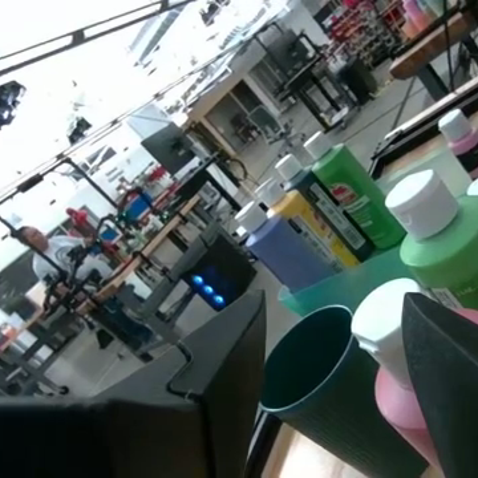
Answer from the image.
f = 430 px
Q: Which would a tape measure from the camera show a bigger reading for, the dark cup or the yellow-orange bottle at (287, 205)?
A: the yellow-orange bottle
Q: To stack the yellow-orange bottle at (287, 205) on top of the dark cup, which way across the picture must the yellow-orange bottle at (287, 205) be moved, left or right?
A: right
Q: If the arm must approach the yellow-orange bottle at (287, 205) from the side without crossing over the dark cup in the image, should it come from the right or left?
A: left
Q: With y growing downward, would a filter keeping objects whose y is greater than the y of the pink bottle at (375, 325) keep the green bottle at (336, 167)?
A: no
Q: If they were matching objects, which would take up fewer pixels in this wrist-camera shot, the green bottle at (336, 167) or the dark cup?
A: the green bottle
